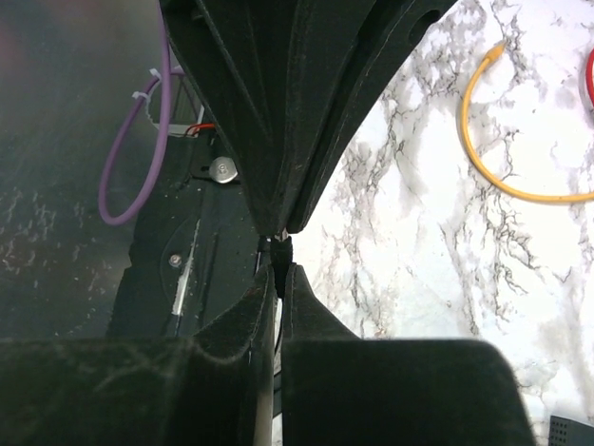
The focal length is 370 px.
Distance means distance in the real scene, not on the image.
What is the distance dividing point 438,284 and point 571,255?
12.6cm

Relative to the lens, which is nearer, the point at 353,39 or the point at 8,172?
the point at 353,39

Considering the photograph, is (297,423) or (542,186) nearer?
(297,423)

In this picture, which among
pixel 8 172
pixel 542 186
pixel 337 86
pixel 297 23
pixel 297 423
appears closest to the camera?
pixel 297 423

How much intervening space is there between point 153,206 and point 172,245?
4.8cm

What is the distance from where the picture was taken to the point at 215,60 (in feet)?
0.389

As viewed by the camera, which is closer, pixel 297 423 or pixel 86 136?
pixel 297 423

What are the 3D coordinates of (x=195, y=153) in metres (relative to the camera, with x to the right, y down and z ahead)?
(-0.105, -0.072, 0.387)

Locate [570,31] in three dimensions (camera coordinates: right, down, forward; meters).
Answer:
(0.317, -0.221, 0.427)

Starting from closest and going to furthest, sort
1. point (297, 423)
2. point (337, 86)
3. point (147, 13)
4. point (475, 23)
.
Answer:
point (297, 423), point (337, 86), point (475, 23), point (147, 13)

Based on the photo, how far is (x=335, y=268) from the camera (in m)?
0.342

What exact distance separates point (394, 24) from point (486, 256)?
11.94 inches

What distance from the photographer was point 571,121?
38.4cm

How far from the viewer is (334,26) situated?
7.9cm

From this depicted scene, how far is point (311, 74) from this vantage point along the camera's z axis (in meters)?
0.087

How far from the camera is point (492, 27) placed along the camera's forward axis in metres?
0.436

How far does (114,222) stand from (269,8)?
0.904 ft

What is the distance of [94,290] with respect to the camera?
34.5 cm

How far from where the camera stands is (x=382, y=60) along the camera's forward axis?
0.315 ft

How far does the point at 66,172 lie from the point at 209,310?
22.0 centimetres

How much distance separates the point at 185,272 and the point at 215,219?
0.190 feet

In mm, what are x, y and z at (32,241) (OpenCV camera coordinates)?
(-261, 18, 366)

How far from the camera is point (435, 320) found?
0.320 m
